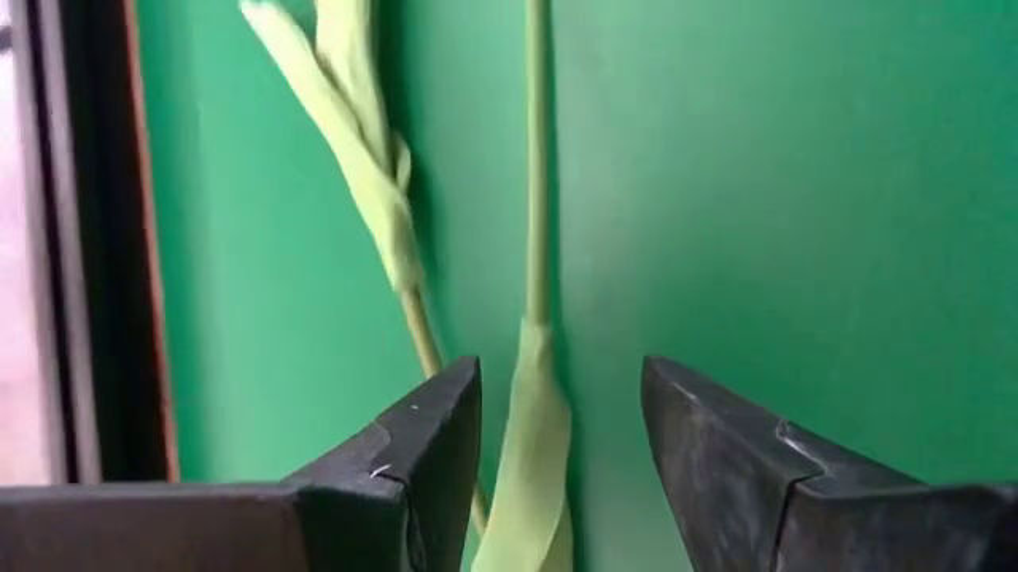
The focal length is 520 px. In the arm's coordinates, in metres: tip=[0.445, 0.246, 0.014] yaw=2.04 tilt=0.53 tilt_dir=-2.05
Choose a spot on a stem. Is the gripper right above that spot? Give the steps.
Stem: pixel (411, 301)
Going straight down, the gripper lands at: (570, 377)
Error right in the picture: about -0.037 m
Error up in the picture: about 0.019 m
Picture right, in the arm's axes = (cos(yaw), sin(yaw)) = (cos(2.04), sin(2.04)) = (-0.452, 0.892)
Picture up, in the arm's axes = (-sin(yaw), cos(yaw)) = (-0.892, -0.452)
Move = error right * picture right + error up * picture up = -0.037 * (-0.452, 0.892) + 0.019 * (-0.892, -0.452) = (0.000, -0.042) m
Goal = tip + move = (0.445, 0.246) + (0.000, -0.042) = (0.445, 0.204) m
Length of the move = sqrt(0.000^2 + (-0.042)^2) = 0.042 m
Lined up (within 0.02 m)? 0.042 >= 0.02, so no
